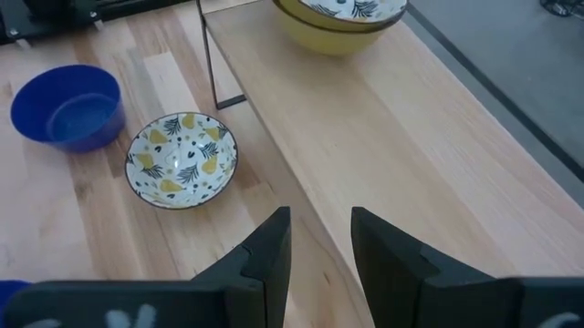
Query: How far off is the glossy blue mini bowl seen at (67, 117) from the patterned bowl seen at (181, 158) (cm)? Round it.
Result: approximately 17 centimetres
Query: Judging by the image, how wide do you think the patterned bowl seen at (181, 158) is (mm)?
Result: approximately 118 millimetres
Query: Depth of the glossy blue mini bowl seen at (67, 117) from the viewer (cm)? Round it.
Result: approximately 39 centimetres
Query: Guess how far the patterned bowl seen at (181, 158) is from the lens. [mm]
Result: approximately 370 millimetres
